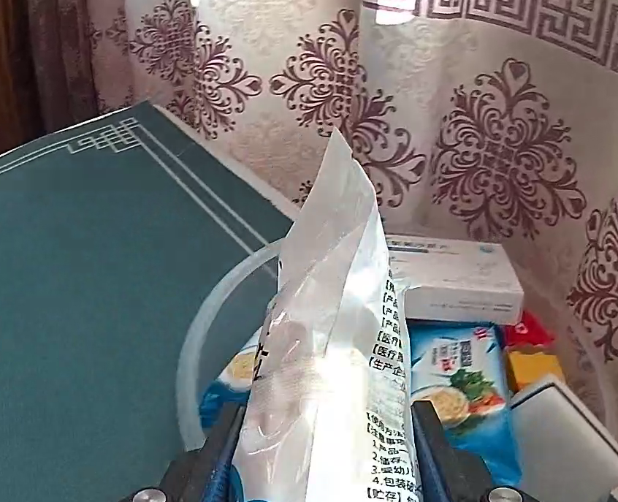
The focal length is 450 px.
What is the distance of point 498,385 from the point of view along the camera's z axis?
16.4 cm

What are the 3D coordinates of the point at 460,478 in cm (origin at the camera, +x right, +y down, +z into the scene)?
(3.1, 4.6, 8.0)

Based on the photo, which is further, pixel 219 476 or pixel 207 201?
pixel 207 201

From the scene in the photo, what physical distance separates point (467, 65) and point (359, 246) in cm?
22.0

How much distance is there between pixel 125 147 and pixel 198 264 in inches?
7.90

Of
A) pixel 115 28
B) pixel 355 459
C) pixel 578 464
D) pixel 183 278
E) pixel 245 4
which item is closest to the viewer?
pixel 355 459

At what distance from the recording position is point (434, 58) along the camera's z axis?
22.9 cm

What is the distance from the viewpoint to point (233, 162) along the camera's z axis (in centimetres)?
40.8

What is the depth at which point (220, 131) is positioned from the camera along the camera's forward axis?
0.433 m

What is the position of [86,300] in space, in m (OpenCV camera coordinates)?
(-0.145, 0.029, 0.267)

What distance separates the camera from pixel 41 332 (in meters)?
0.245

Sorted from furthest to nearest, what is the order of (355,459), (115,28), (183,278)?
(115,28), (183,278), (355,459)

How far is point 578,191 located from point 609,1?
0.129 meters

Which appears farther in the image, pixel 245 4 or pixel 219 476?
pixel 245 4

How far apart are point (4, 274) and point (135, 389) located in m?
0.156

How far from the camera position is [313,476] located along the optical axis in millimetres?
75

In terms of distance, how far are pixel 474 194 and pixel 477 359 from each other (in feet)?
0.586

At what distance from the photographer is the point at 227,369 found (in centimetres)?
19.0

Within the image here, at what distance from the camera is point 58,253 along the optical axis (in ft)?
0.980

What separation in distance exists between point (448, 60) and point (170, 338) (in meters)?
0.234

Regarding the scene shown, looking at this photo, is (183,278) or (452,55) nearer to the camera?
(452,55)

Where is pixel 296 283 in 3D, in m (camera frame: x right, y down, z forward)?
(-0.003, 0.008, 0.113)

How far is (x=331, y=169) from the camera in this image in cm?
12.4
